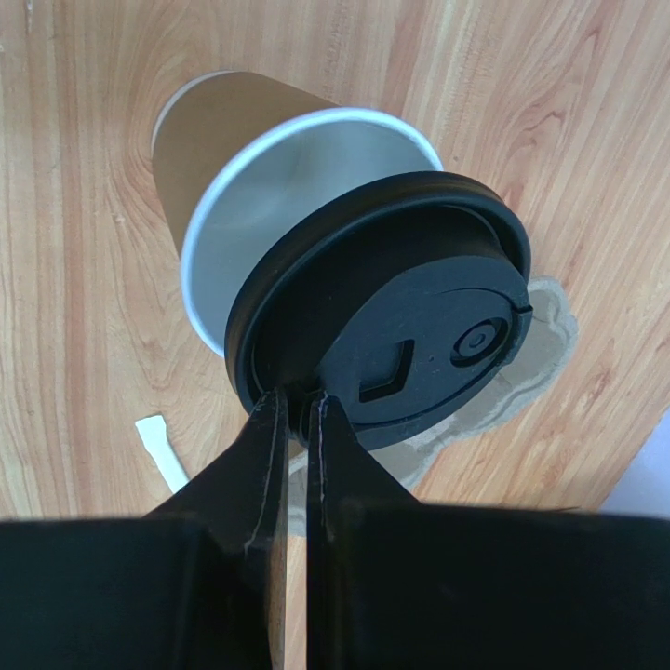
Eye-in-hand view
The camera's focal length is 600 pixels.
Jaw opening for the black lid located at <380, 317>?
7.4 centimeters.
need distance the black lid located at <380, 317> to the cup located at <260, 150>
5.1 centimeters.
